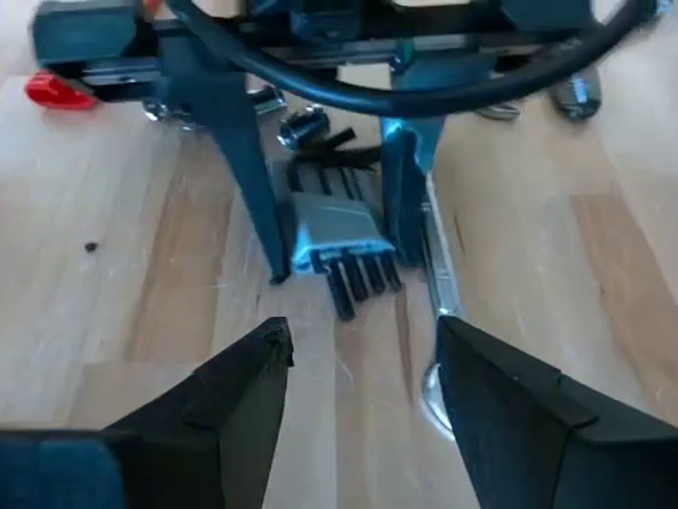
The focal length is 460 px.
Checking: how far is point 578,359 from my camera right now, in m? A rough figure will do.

0.16 m from the camera.

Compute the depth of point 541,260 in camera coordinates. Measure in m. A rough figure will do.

It's roughly 0.19 m from the lens.

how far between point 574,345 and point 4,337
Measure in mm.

Around 203 mm, point to point.

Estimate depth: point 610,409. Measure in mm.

Maybe 64 mm.

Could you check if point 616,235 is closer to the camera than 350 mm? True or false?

true

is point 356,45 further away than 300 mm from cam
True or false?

false

